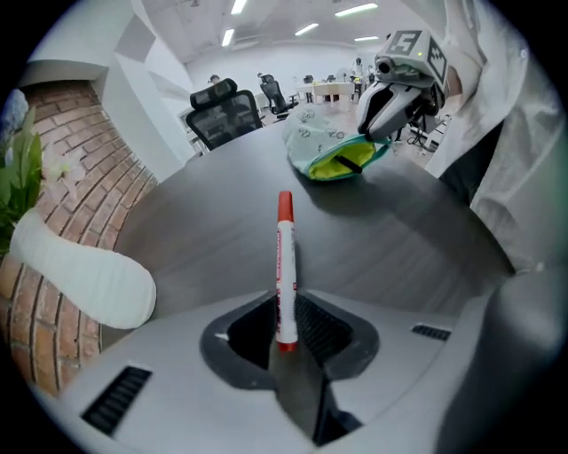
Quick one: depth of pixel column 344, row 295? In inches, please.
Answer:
4.4 in
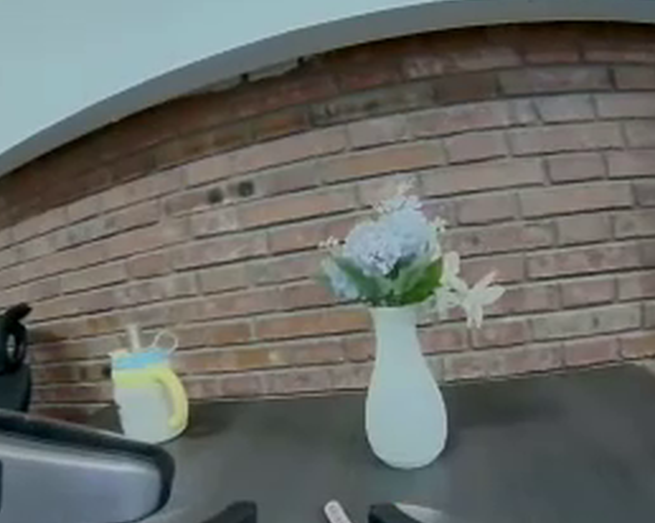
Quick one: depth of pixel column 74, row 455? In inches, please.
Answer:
4.5 in
